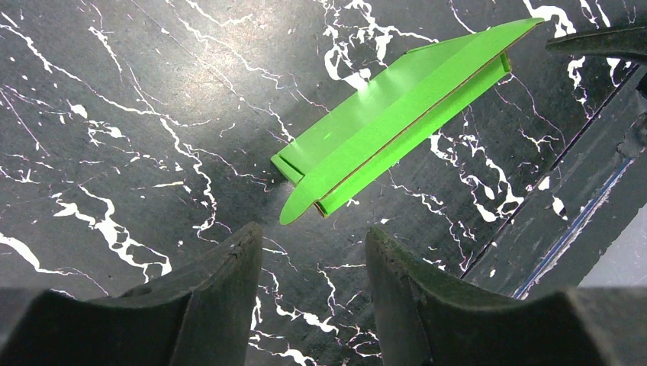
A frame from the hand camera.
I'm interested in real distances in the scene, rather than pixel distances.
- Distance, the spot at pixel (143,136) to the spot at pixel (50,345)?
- ~19.6 cm
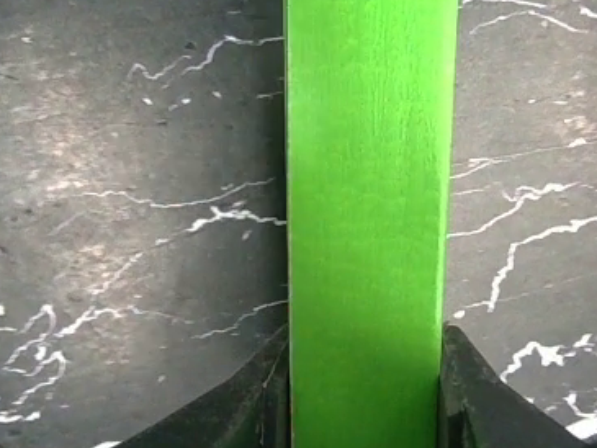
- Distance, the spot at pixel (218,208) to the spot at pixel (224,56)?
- ~3.8 cm
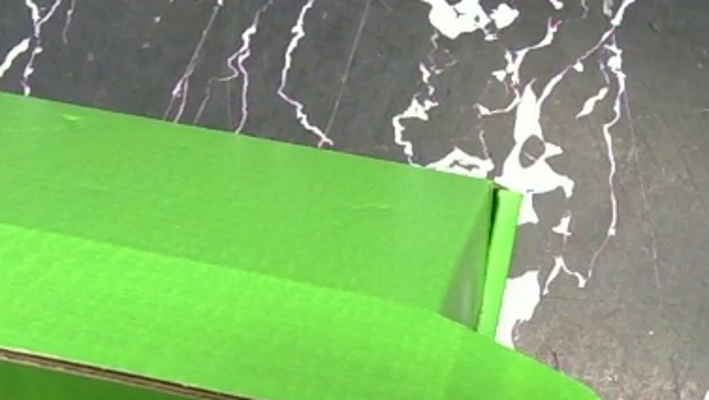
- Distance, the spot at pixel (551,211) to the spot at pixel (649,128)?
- ~3.7 cm
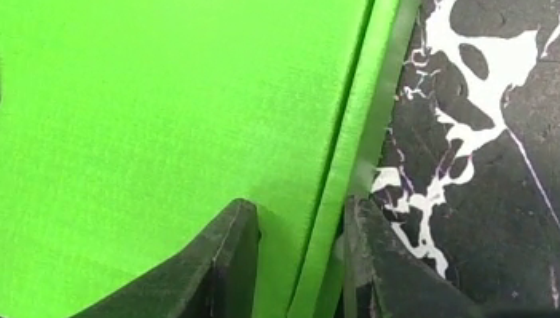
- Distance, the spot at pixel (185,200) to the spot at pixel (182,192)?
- ~0.2 cm
